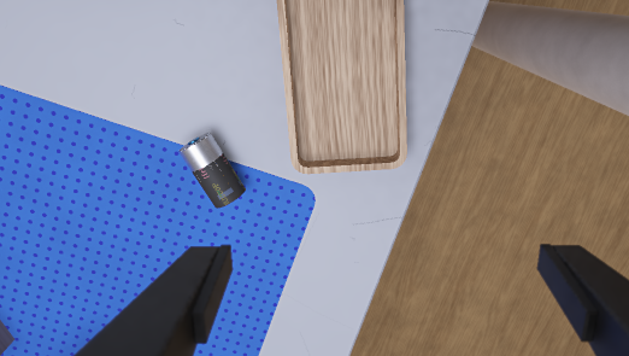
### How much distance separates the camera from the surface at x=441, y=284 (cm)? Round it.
133 centimeters.

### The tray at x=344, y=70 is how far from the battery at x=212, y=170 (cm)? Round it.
12 centimeters.

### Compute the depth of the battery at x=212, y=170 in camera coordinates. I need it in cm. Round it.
38 centimeters.

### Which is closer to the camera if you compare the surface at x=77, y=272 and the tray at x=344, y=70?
The tray at x=344, y=70.

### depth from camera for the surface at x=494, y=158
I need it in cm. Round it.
121 centimeters.

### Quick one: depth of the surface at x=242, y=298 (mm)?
450 millimeters.

